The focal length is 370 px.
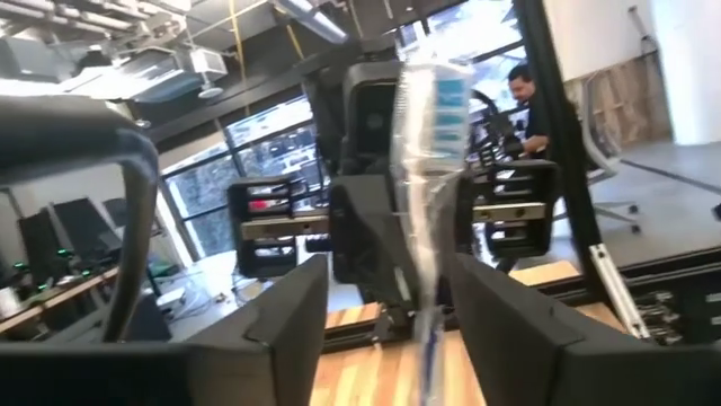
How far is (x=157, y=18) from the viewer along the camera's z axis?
4051 mm

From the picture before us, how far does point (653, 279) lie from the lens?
0.63m

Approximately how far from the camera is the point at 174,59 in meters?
4.53

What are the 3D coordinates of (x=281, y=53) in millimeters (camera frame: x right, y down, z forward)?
(-1076, -2011, 4780)

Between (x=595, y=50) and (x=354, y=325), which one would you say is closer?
(x=354, y=325)

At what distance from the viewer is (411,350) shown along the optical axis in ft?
2.30

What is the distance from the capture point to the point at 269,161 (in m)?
5.03

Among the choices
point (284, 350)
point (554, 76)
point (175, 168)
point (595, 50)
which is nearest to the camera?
point (284, 350)

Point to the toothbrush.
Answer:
(428, 169)

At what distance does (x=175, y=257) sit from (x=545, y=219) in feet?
19.08

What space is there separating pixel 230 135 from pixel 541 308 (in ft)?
17.85

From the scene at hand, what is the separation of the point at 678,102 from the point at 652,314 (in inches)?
187.72

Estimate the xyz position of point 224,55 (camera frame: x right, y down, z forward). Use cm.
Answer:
(-187.9, -205.1, 493.6)

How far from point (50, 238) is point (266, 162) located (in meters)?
2.47

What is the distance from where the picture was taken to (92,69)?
13.826ft

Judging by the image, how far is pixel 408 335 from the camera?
736mm

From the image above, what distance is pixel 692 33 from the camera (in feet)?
12.22

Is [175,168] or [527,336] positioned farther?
[175,168]
